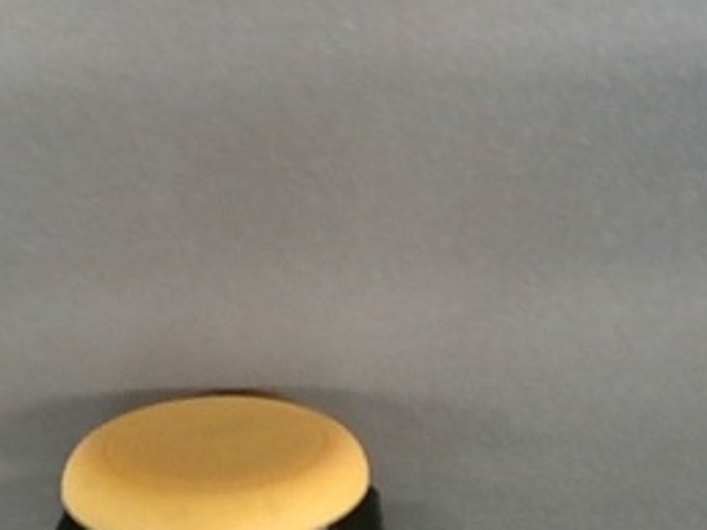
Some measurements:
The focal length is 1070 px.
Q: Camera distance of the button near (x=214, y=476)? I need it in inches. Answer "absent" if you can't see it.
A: Close to 5.3 inches.
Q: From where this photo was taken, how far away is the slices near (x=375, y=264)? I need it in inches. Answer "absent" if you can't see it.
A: absent
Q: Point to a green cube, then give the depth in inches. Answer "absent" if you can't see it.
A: absent
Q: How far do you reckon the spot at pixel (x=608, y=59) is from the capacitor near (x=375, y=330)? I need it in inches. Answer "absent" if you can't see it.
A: absent
